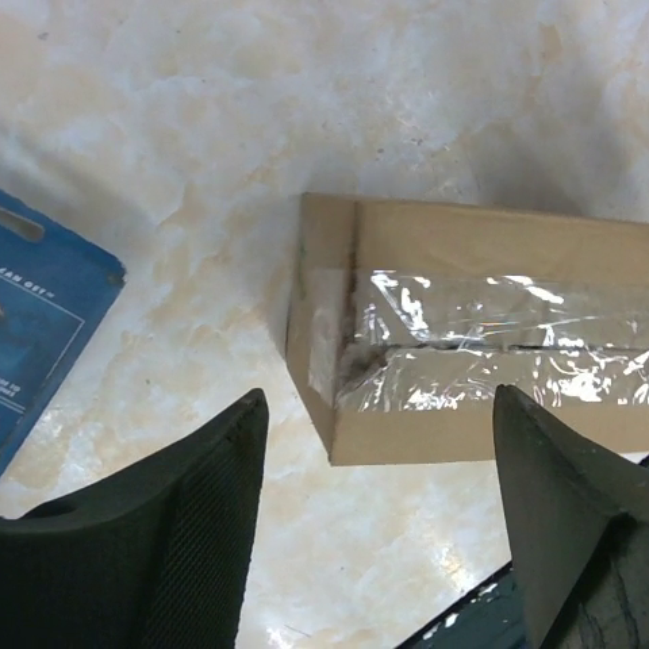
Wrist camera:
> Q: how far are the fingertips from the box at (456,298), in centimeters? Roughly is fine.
Distance is 7 cm.
